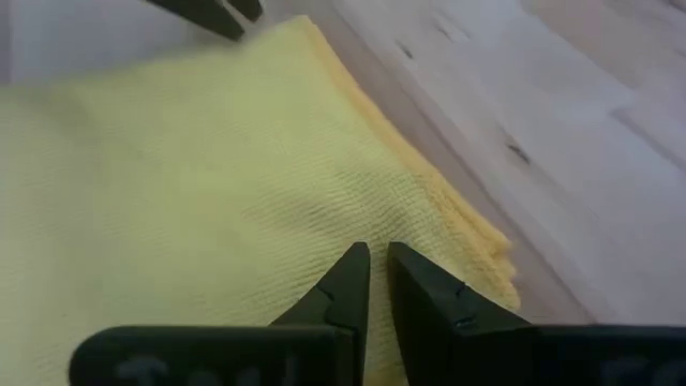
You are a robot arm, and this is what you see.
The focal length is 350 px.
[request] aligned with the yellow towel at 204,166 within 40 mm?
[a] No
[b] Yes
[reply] [a]
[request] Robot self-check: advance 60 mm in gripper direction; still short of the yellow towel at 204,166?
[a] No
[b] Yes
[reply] [a]
